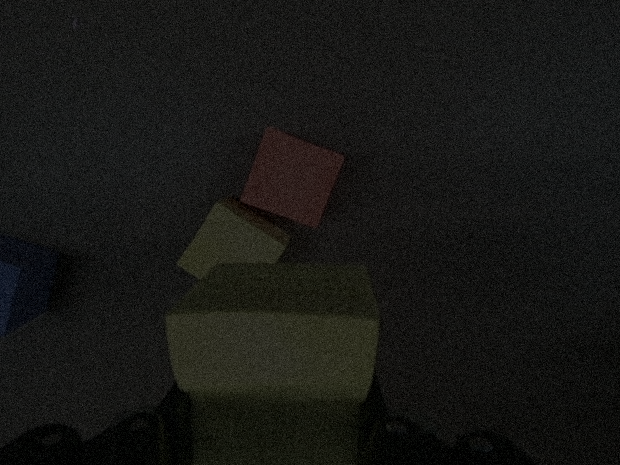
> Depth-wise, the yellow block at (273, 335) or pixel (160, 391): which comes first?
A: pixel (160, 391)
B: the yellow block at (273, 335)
B
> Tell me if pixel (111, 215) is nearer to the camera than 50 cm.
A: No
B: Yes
B
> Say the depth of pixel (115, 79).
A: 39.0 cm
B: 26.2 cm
A
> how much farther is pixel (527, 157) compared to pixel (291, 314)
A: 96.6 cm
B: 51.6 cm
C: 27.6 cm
C
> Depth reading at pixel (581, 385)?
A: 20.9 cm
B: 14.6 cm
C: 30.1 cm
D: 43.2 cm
D
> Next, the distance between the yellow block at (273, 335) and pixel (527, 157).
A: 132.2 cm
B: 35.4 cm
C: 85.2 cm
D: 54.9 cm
B
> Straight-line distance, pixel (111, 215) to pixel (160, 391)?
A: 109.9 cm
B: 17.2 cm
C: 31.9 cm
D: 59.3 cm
B
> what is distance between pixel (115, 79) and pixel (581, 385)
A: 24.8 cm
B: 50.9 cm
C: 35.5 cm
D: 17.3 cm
B
